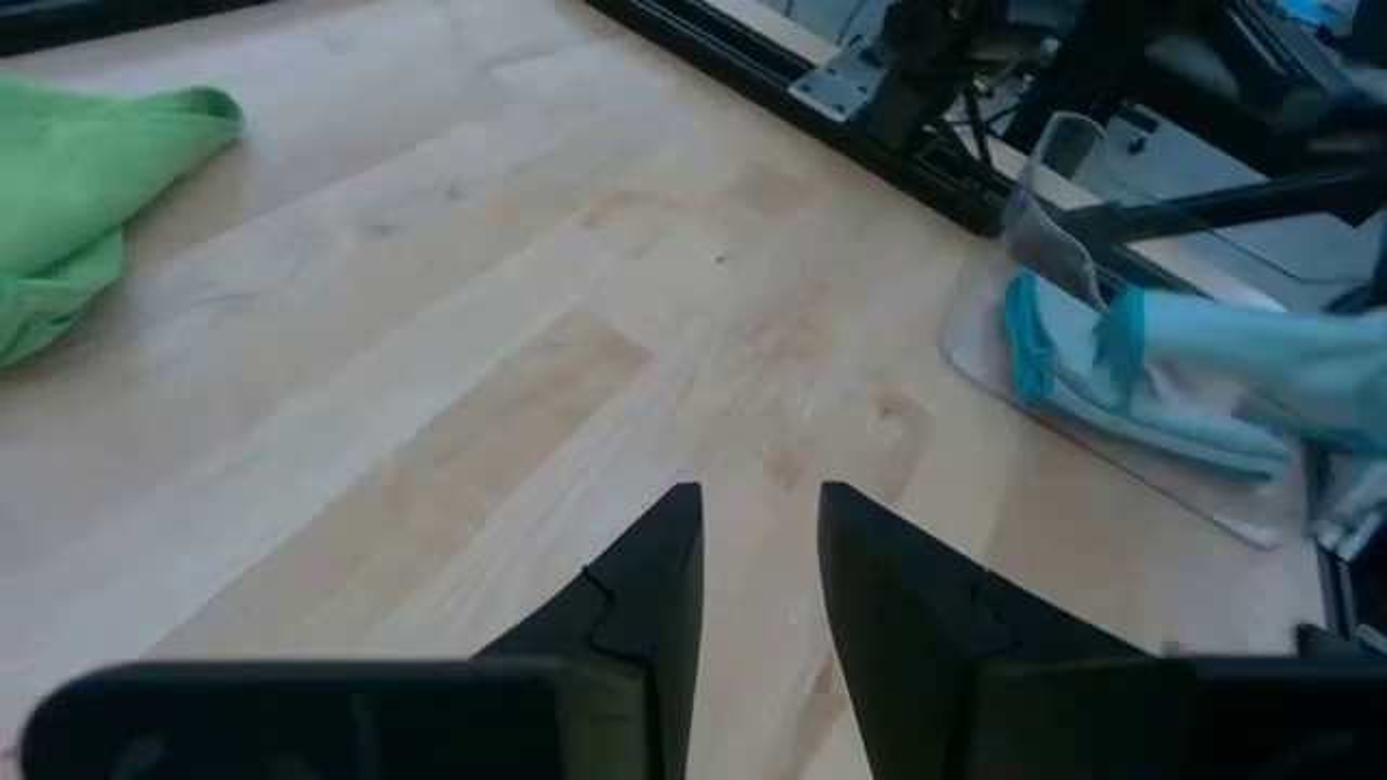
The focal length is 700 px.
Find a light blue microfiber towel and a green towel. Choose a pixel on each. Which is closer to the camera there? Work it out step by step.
Light blue microfiber towel: at (1143, 414), depth ≈ 41.5 cm
Green towel: at (94, 150), depth ≈ 29.2 cm
Depths: 29.2 < 41.5
Answer: green towel
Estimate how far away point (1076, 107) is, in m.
0.860
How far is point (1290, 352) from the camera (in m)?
0.318
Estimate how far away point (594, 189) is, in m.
0.426
